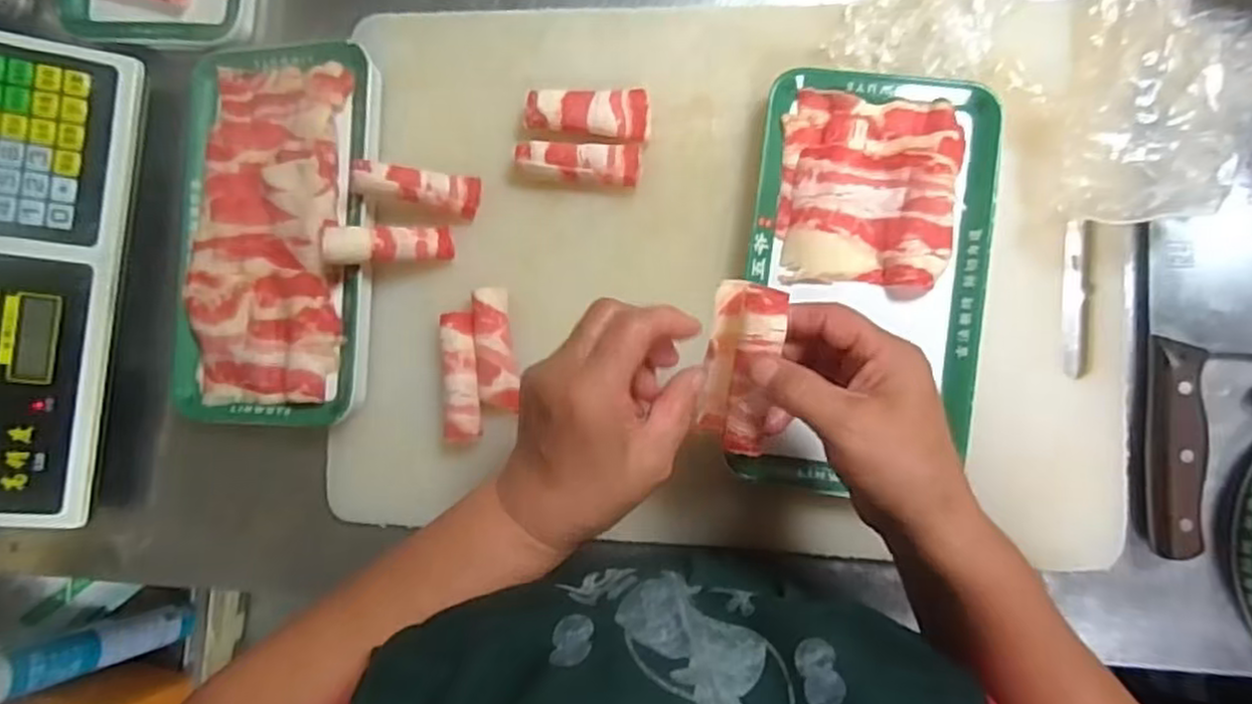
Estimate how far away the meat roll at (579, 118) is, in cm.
44.7
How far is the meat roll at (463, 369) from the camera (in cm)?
44.1
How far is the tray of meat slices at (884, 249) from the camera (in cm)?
42.6
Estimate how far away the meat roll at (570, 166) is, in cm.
44.5
